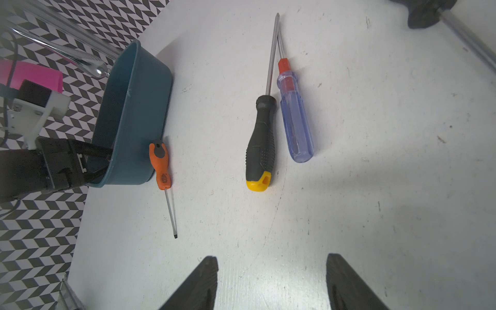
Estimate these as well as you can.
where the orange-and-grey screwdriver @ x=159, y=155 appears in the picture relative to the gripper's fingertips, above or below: Above.
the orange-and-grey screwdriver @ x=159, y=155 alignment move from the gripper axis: Left: 6 inches, down: 1 inch.
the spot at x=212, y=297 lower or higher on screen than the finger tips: Lower.
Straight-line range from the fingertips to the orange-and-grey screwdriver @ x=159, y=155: 10 inches.
